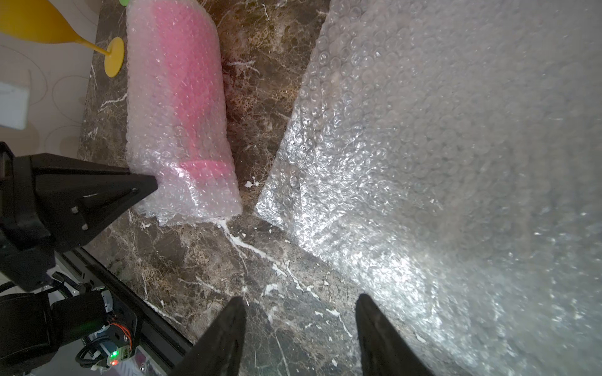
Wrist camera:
**Depth of the flat bubble wrap sheet near (456, 162) from the viewer?**
The z-distance from the camera to the flat bubble wrap sheet near (456, 162) is 151 mm.

**Compared with the bubble wrap tube near (182, 97), is pixel (203, 281) farther from the camera?**
yes

**Give me the range from the camera to pixel (278, 58).**
Seen from the camera, pixel (278, 58) lies at a depth of 249 mm.

**So how far away from us is pixel (123, 69) in this picture?**
The depth of pixel (123, 69) is 408 mm.

**Is pixel (428, 196) farther from the camera than pixel (135, 20)?**
no

